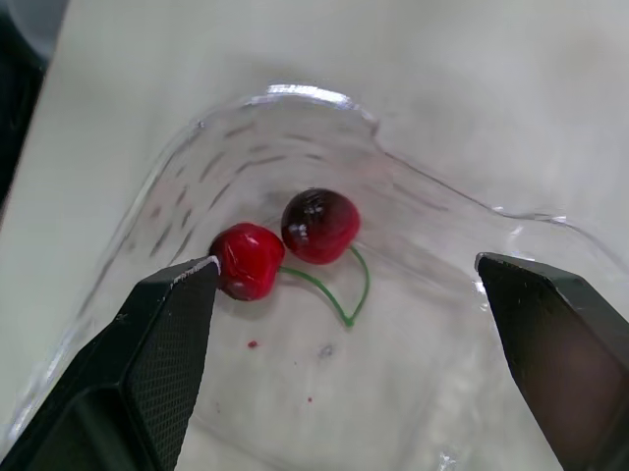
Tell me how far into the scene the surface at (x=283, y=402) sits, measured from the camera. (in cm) The camera is separated from the surface at (x=283, y=402) by 16.7cm.
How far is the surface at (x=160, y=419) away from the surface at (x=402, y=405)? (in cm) The surface at (x=160, y=419) and the surface at (x=402, y=405) sit about 12.8cm from each other.
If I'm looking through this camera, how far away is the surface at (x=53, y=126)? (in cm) From where the picture was taken, the surface at (x=53, y=126) is about 17.4cm away.
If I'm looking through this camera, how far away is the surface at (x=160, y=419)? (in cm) The surface at (x=160, y=419) is at a depth of 6.5cm.
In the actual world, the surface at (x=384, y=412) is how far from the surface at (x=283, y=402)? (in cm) Measured in 3D, the distance from the surface at (x=384, y=412) to the surface at (x=283, y=402) is 4.4cm.
